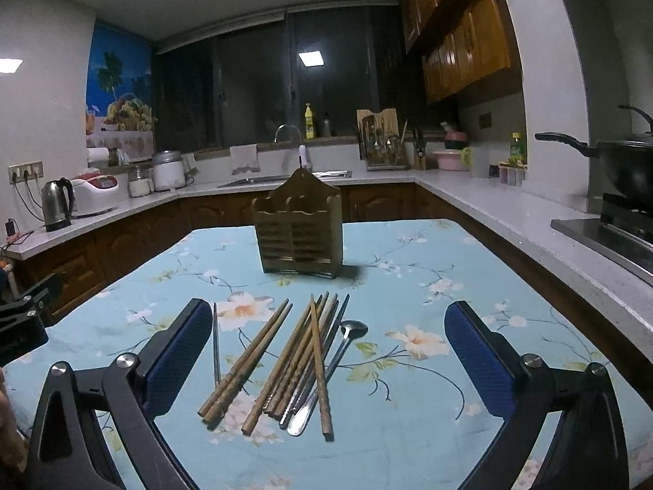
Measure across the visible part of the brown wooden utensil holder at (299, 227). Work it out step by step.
True span ≈ 19.2 cm
Edges: (297, 169), (297, 272)
Span in pixels = 272 − 169 = 103 px
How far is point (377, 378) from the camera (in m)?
0.240
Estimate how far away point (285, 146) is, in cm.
202.0
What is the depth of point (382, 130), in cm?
174.7
